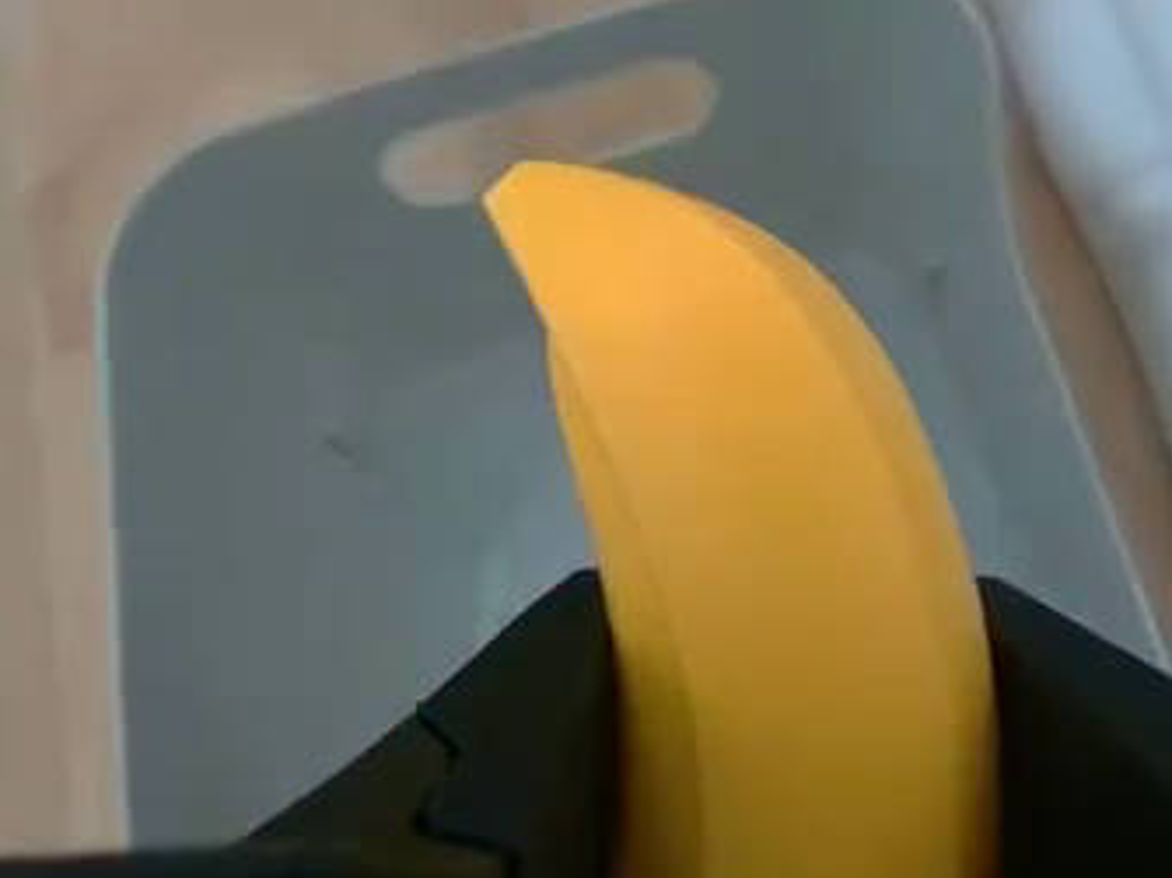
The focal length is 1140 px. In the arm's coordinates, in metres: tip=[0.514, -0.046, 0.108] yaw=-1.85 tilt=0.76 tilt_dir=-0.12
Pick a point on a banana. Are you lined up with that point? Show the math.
Banana: pixel (750, 466)
Going straight down, the gripper lands at: (811, 638)
Error right in the picture ~ -0.002 m
Error up in the picture ~ 0.009 m
Picture right, in the arm's axes = (cos(yaw), sin(yaw)) = (cos(-1.85), sin(-1.85)) = (-0.276, -0.961)
Picture up, in the arm's axes = (-sin(yaw), cos(yaw)) = (0.961, -0.276)
Move = error right * picture right + error up * picture up = -0.002 * (-0.276, -0.961) + 0.009 * (0.961, -0.276) = (0.009, -0.001) m
Target = tip + move = (0.514, -0.046) + (0.009, -0.001) = (0.523, -0.047) m
Length of the move = sqrt(0.009**2 + (-0.001)**2) = 0.009 m
Lined up (within 0.02 m)? 0.009 < 0.02, so yes
